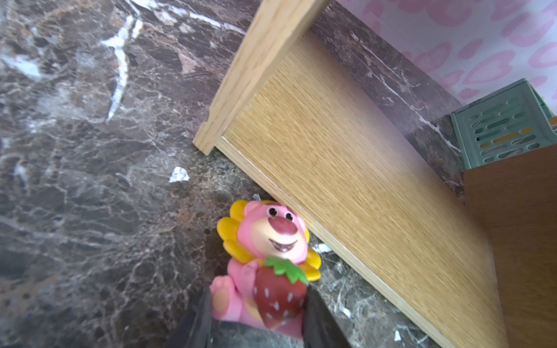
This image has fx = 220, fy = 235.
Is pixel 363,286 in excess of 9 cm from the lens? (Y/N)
Y.
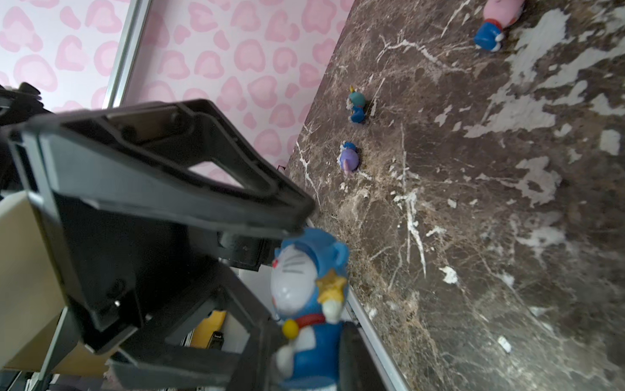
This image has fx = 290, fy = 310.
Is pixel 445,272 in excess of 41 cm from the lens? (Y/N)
N.
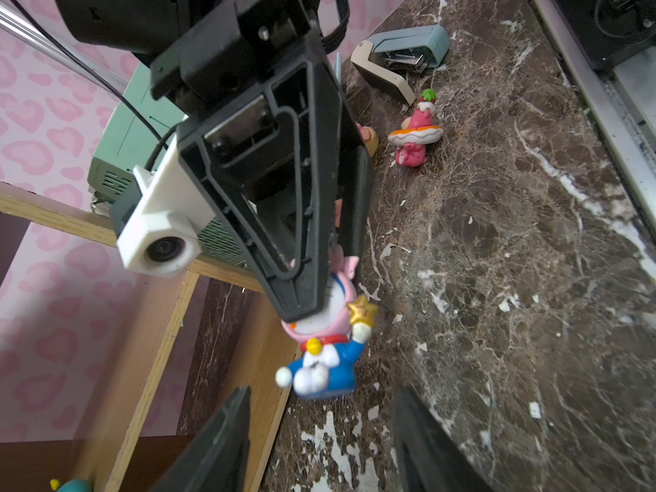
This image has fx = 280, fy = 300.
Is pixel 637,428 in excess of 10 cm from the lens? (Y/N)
Y.
